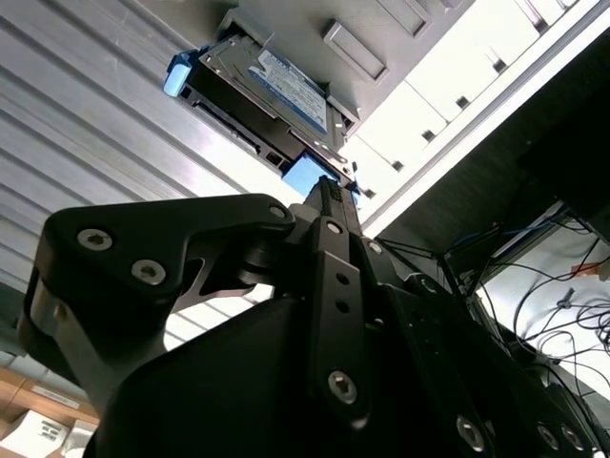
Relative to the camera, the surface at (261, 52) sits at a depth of 260 millimetres.
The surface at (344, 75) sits 312 millimetres from the camera.
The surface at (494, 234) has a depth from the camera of 1242 millimetres.
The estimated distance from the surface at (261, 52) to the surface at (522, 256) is 1233 millimetres.
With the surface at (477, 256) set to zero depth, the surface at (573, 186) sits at -342 millimetres.
